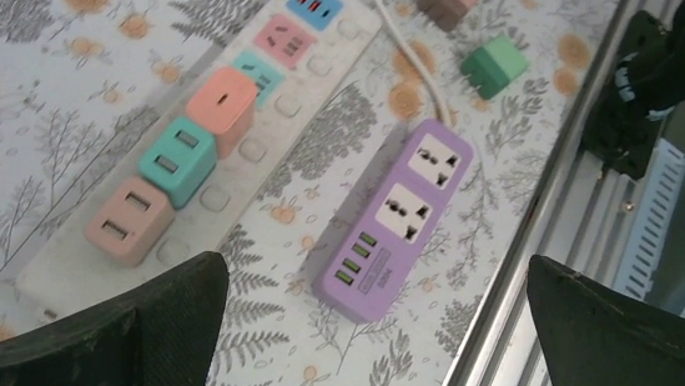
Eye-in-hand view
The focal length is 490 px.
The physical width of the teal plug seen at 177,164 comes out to 4 cm.
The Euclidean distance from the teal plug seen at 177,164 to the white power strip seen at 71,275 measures 9 cm.
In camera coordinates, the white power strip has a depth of 27 cm.
